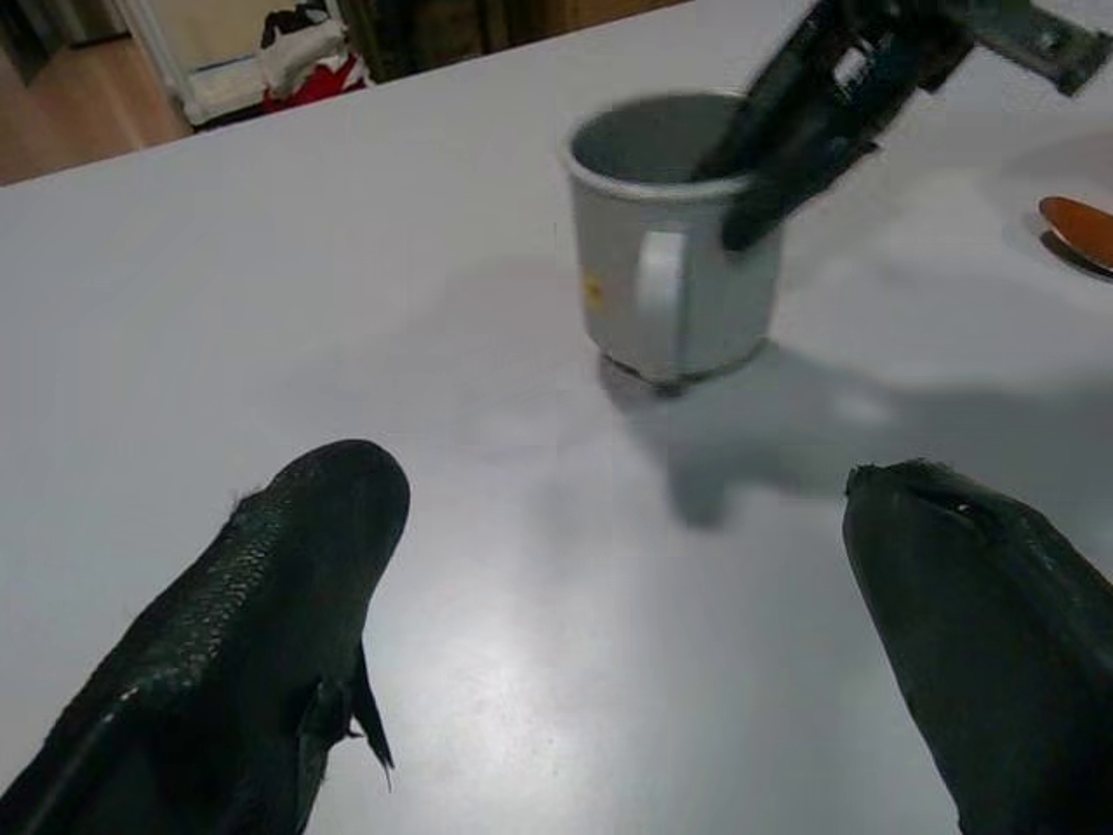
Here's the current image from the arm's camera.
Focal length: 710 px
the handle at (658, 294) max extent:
6 centimeters.
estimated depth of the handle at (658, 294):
24 centimeters.
